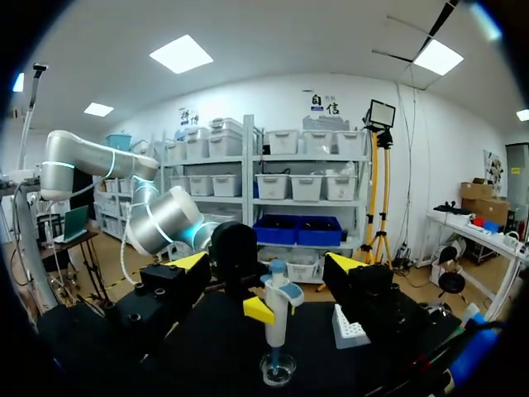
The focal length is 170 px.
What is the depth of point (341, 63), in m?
1.587
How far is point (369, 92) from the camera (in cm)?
177.7
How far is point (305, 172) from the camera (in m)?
1.977
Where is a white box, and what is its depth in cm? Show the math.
Position in the image: (273, 185)
Opposite edges: (258, 186), (287, 186)
Apparent span = 287 − 258 = 29 px
Physical span ≈ 26.5 cm
Depth = focal length × physical span / apparent span = 170 × 26.5 / 29 = 155.3 cm
